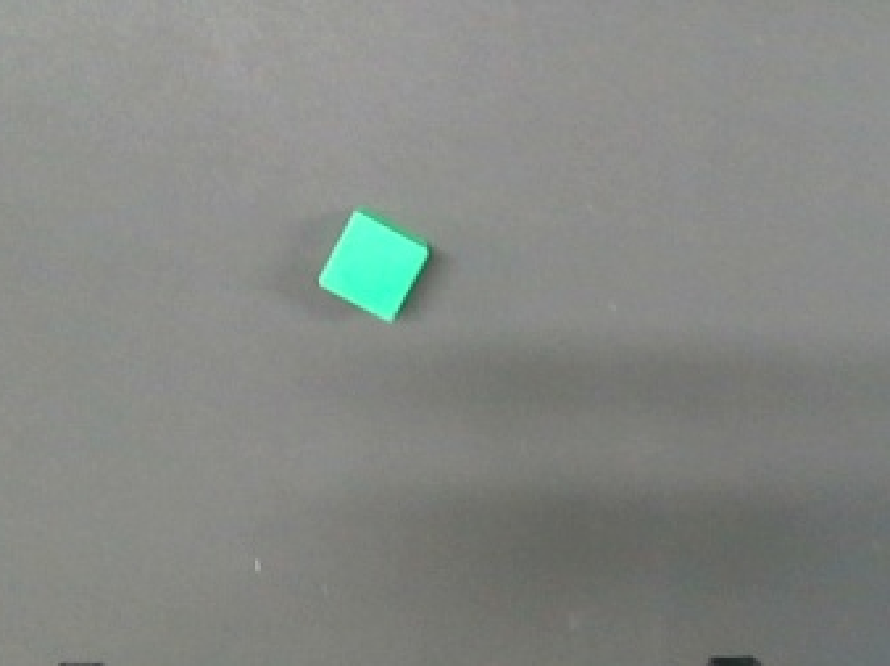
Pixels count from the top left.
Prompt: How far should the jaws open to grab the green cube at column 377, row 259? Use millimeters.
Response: Roughly 36 millimeters

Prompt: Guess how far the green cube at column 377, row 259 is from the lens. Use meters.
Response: Roughly 0.437 meters

